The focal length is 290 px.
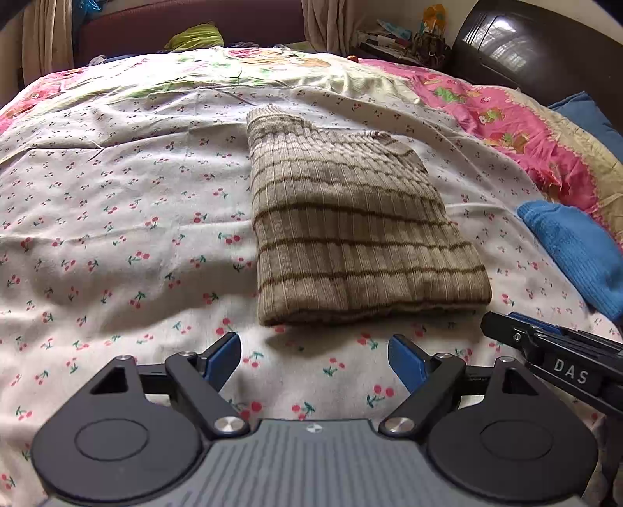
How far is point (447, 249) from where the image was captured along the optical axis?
8.82 inches

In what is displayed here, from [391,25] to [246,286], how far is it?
6.954 ft

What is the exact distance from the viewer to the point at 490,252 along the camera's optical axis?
0.279 meters

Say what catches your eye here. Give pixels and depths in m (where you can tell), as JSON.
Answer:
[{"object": "dark headboard", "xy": [525, 51]}, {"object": "folded blue cloth", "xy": [572, 249]}, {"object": "cherry-print bedsheet", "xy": [116, 218], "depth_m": 0.231}, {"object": "pink patterned quilt", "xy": [506, 116], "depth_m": 0.547}]

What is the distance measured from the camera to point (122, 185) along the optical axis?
264 mm

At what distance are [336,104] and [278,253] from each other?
39.3 centimetres

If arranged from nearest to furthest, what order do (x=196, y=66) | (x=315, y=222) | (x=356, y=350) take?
(x=356, y=350) < (x=315, y=222) < (x=196, y=66)

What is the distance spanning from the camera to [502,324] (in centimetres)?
19.4

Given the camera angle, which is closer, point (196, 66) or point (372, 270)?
point (372, 270)

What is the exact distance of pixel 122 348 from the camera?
162 mm

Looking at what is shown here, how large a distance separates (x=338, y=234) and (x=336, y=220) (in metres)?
0.011

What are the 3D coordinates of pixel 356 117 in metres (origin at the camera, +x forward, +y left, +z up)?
(0.450, -0.073, 0.262)

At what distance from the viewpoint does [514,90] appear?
586 millimetres

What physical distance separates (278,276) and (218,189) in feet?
0.488

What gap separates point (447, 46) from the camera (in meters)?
1.011

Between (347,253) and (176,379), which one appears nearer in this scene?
(176,379)

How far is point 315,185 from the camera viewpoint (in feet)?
0.704

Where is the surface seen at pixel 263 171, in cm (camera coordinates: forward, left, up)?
(23.0, 4.1, 8.2)
